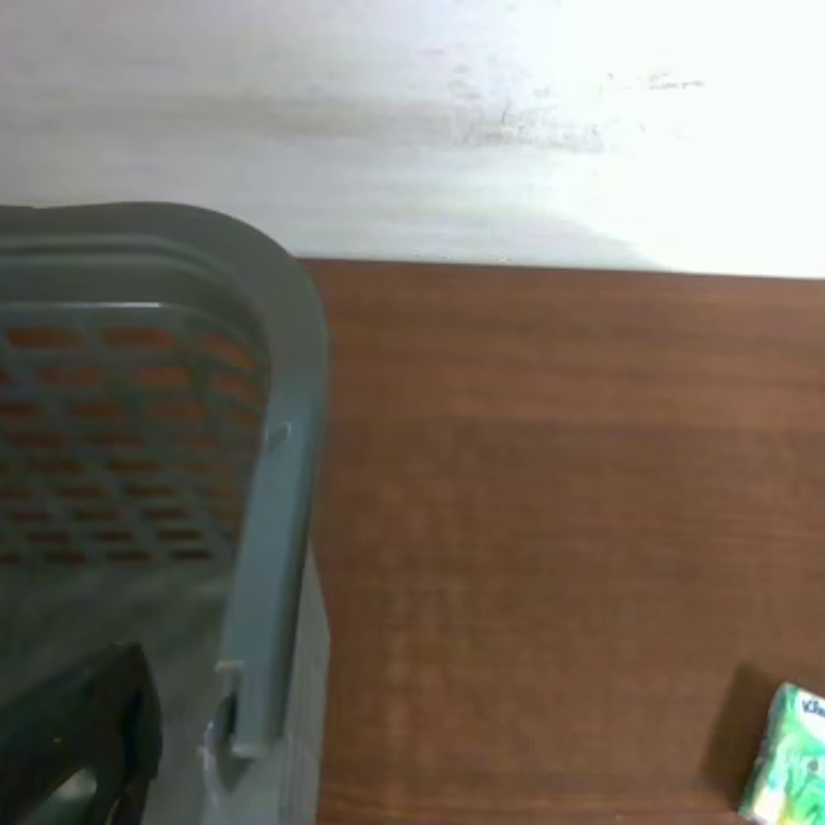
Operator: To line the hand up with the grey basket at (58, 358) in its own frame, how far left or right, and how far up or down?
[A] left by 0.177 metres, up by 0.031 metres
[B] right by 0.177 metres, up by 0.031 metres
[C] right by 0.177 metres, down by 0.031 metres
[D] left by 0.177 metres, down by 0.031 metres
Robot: [D] left by 0.177 metres, down by 0.031 metres
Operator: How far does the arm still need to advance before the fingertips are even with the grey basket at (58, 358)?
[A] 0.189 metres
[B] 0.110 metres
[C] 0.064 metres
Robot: [A] 0.189 metres
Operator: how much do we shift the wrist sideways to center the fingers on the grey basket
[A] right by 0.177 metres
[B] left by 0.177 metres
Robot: [B] left by 0.177 metres
